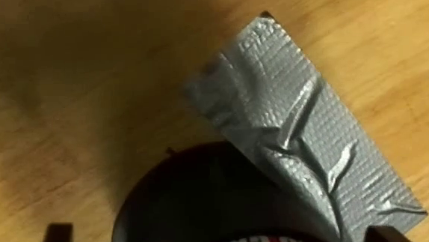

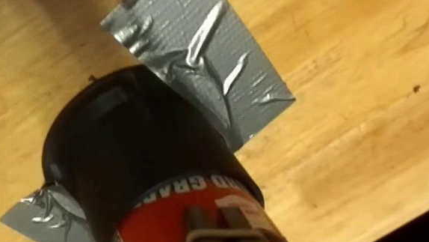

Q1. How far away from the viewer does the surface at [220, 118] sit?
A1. About 31.0cm.

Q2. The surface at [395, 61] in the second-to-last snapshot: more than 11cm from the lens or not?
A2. Yes.

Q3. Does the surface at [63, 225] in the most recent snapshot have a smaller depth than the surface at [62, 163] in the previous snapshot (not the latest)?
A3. No.

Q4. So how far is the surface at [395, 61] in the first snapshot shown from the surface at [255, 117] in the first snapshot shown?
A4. About 6.5cm.

